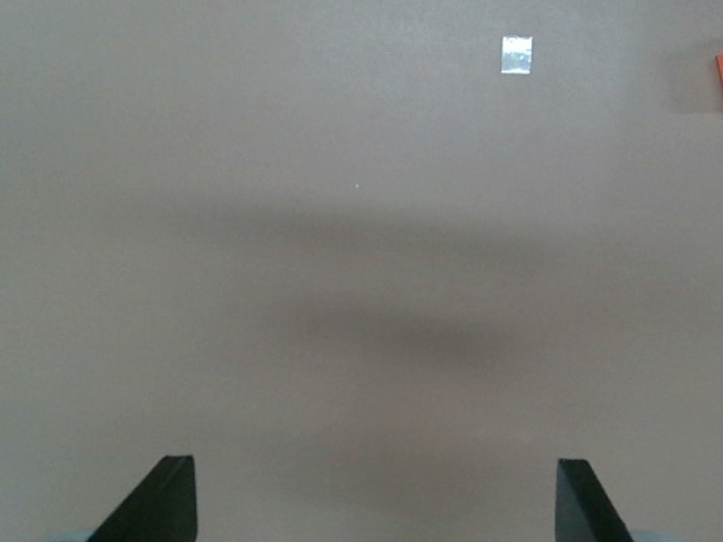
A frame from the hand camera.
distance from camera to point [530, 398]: 22.4 inches
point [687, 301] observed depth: 20.8 inches
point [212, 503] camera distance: 24.9 inches
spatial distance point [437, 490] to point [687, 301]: 11.7 inches
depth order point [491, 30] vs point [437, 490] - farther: point [437, 490]
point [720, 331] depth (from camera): 21.0 inches
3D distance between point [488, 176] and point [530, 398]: 8.4 inches
